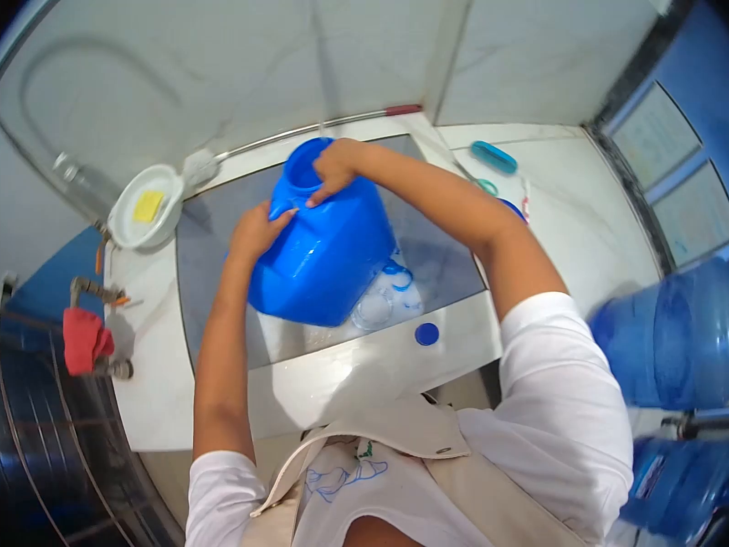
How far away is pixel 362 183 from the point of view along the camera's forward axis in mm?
446

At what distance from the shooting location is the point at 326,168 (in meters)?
0.40

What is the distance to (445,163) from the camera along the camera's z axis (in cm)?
58.3

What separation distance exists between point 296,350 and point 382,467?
676mm

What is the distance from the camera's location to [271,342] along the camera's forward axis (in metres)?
0.84

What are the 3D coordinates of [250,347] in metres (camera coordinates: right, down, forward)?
(-0.373, 0.243, 0.846)

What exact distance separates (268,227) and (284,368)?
9.37 inches

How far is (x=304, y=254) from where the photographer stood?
1.525ft

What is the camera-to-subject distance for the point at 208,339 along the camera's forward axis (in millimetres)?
309

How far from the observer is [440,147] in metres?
0.60

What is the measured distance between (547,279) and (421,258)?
70.6 cm

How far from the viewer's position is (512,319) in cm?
19.5

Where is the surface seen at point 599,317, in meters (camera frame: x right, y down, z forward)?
(0.493, 0.093, 0.431)

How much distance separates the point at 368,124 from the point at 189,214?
1.574ft

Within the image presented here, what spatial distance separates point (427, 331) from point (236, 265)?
322 mm

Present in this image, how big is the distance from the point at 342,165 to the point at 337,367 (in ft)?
1.06

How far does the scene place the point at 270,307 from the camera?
1.478 feet

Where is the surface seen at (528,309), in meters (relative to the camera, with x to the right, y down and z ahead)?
(0.125, 0.028, 0.187)

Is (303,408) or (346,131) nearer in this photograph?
(303,408)
